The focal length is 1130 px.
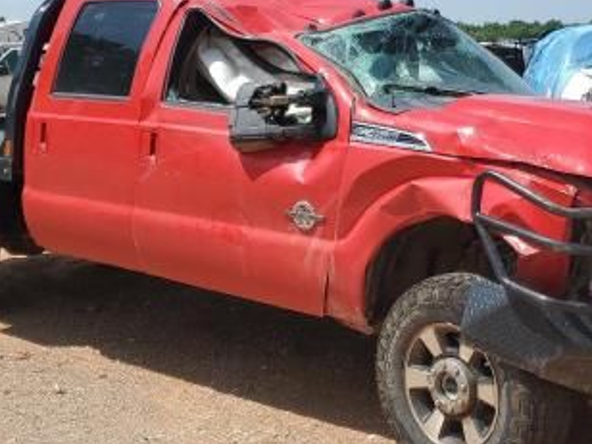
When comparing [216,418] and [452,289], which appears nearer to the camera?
[452,289]

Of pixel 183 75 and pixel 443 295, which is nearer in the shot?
pixel 443 295

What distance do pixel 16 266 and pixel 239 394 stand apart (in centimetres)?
361

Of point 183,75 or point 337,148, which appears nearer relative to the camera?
point 337,148

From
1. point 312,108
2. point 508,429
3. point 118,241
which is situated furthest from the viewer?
point 118,241

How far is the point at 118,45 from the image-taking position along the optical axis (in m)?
5.94

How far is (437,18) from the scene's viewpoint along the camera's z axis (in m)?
5.77

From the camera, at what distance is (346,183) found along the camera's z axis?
4659mm

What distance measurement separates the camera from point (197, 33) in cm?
566

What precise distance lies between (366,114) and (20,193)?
2.72 metres

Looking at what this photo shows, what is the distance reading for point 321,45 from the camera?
513 centimetres

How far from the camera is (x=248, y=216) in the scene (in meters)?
5.07

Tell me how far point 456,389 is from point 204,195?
1.63 metres

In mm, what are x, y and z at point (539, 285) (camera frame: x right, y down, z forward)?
(867, 226, 3999)

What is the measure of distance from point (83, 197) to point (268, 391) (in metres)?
1.40

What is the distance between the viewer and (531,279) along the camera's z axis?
13.1 ft

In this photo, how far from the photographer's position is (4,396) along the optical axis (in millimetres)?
5642

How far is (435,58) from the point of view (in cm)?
541

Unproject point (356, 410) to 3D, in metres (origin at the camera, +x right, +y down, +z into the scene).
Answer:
(0.29, 0.88, 5.32)

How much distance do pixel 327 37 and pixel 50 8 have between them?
204cm

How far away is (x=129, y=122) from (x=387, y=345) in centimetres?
198

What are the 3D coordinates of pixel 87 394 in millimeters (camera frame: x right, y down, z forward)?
(-1020, 849, 5641)

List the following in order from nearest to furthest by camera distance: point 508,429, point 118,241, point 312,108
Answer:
point 508,429 < point 312,108 < point 118,241
